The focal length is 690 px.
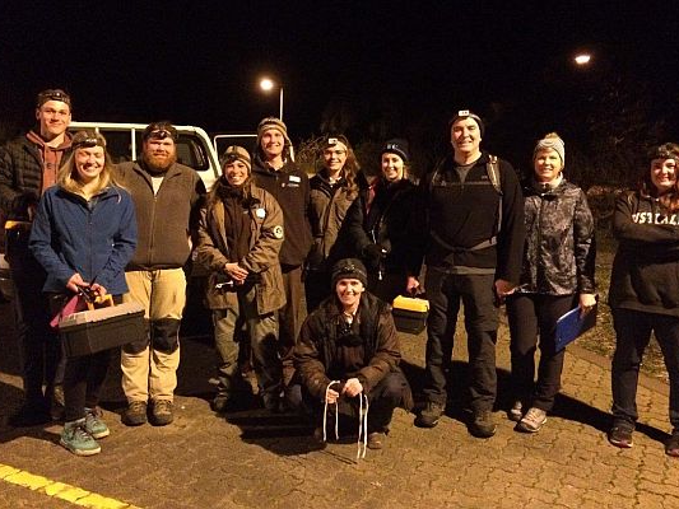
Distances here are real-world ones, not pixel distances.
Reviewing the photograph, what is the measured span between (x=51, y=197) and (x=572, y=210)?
9.89 ft

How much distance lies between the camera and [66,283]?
379cm

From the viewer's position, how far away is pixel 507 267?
4.13 m

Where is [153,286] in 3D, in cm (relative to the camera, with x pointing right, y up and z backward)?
(-115, -20, -428)

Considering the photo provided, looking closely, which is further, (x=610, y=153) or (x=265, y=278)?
(x=610, y=153)

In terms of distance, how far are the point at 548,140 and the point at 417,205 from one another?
89cm

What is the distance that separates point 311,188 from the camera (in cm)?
491

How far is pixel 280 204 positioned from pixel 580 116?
1378cm

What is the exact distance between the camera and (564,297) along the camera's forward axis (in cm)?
424

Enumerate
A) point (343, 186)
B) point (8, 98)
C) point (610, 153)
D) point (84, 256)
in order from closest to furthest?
point (84, 256)
point (343, 186)
point (610, 153)
point (8, 98)

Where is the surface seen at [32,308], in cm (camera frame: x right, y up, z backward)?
(-185, -33, -419)

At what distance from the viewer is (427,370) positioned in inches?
179

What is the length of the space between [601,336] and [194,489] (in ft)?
14.3

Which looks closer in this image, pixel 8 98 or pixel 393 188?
pixel 393 188

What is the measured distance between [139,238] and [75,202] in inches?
18.2

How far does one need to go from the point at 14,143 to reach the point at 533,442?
3606mm

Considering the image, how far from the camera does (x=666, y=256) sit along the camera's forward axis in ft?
13.0

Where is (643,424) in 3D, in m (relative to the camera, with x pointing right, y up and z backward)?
(1.98, -1.11, -4.48)

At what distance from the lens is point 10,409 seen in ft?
14.9

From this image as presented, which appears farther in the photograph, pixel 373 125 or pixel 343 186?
pixel 373 125

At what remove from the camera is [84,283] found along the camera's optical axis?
384 centimetres

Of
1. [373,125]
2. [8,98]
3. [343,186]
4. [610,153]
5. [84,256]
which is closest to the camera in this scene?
[84,256]

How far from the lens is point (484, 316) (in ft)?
13.9
